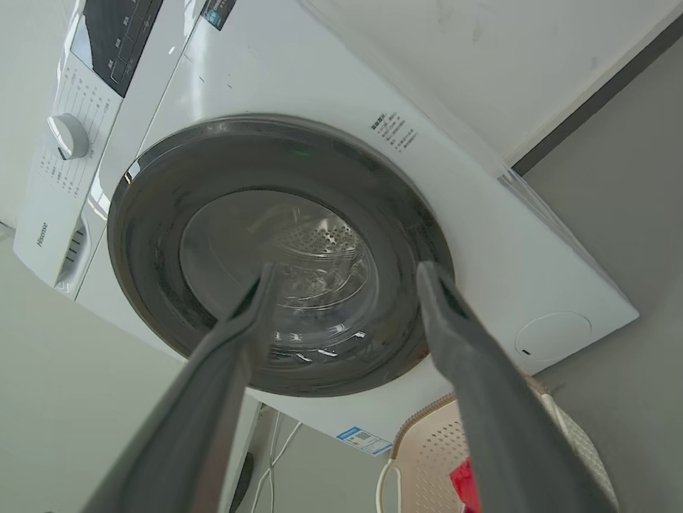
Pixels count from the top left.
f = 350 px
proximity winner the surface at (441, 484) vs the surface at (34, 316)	The surface at (441, 484)
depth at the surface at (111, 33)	37 centimetres
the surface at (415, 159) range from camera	40 centimetres
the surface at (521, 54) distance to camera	82 centimetres
